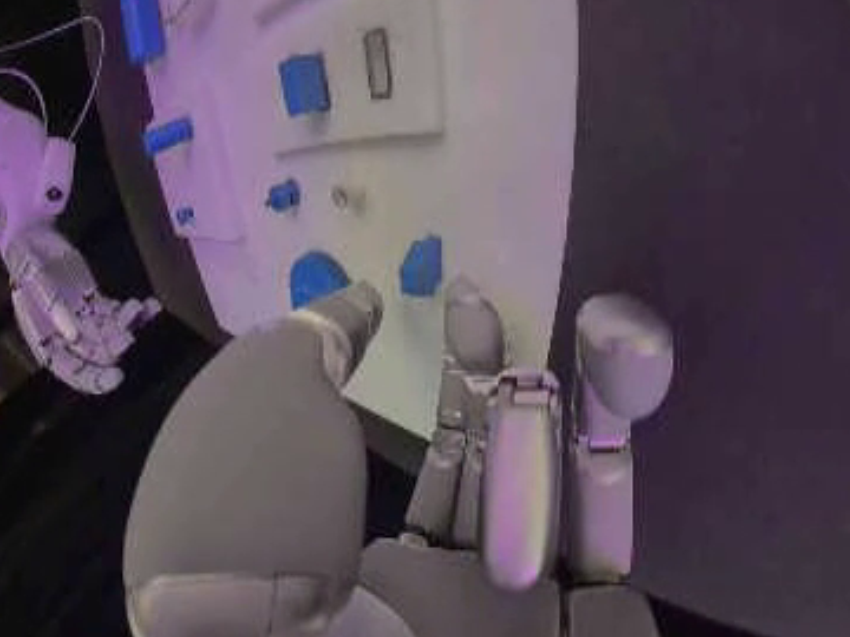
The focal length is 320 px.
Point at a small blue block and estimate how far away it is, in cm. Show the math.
Location: (303, 76)
Endpoints: (299, 54), (309, 113)
Apparent size = √((309 − 299)² + (113 − 54)²) = 60 px
Real size ≈ 2.4 cm
Depth = focal length × real size / apparent size = 320 × 2.4 / 60 = 12.8 cm
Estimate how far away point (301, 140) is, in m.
0.16
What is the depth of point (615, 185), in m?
0.09
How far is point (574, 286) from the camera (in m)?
0.12
